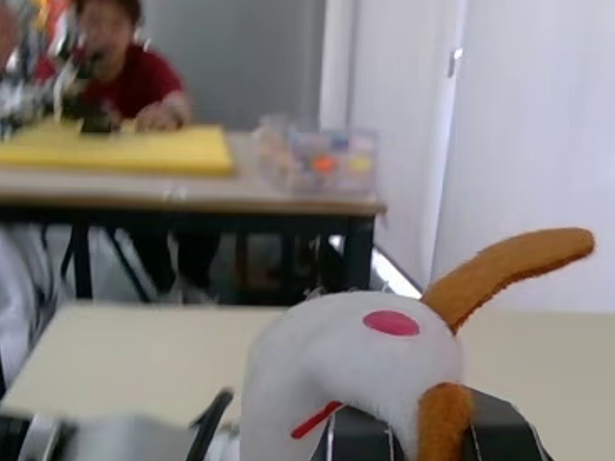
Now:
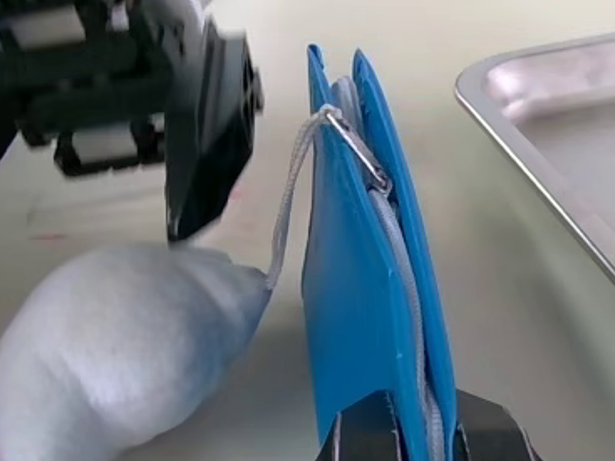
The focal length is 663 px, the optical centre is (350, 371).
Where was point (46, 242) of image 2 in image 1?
out of view
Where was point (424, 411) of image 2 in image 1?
moved
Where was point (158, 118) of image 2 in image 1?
out of view
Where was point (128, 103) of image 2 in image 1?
out of view
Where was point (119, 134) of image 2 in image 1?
out of view
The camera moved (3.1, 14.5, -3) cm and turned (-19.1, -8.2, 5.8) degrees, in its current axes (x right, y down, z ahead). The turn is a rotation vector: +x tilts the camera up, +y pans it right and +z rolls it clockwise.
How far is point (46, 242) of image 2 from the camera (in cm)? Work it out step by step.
Same point in image 1: out of view, so can't triangulate
Estimated depth ≈ 28.6 cm
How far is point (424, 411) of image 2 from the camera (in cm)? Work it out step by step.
Same point in image 1: it moved, so can't triangulate
Estimated depth ≈ 7.7 cm
